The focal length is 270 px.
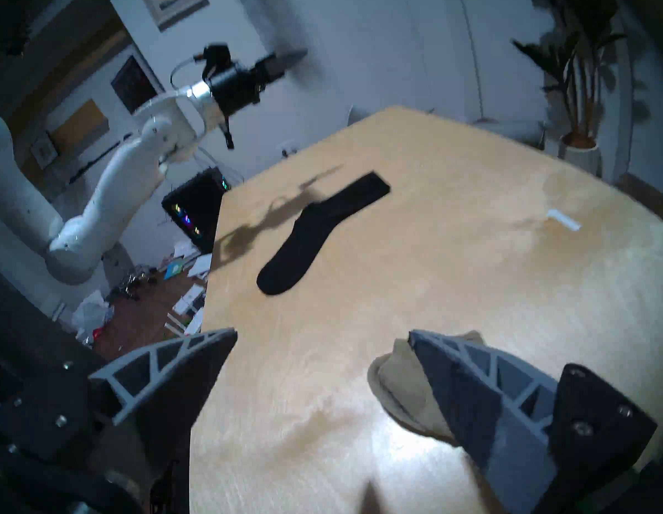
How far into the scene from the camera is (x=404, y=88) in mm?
2261

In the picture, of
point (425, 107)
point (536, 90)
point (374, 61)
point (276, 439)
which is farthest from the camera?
point (425, 107)

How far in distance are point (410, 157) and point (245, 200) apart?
425 millimetres

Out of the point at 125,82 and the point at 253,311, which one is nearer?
the point at 253,311

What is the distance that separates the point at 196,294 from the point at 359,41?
2270mm

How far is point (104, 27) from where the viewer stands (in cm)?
142.7

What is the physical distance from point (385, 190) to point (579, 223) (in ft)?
0.927

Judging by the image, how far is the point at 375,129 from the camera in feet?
2.298

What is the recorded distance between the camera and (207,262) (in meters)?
1.979

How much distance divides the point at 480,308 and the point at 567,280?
3.62 inches

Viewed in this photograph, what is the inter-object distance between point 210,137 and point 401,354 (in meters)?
2.251

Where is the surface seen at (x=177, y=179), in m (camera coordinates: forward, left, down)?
(2.060, 1.250, -0.630)

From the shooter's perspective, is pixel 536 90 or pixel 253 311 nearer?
pixel 253 311

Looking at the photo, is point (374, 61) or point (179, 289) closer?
point (179, 289)

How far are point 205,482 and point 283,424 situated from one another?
103mm

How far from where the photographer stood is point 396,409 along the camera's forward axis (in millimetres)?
218

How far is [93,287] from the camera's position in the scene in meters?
2.204

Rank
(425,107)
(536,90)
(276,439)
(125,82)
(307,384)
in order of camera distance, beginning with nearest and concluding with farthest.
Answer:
1. (276,439)
2. (307,384)
3. (536,90)
4. (125,82)
5. (425,107)

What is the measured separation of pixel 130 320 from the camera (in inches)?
76.20

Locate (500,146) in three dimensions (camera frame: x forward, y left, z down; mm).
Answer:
(434, -291, -190)

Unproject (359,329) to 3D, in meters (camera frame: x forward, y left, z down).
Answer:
(0.294, -0.031, 0.079)

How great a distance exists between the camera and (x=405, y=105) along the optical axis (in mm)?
2355

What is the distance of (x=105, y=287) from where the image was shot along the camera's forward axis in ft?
7.369
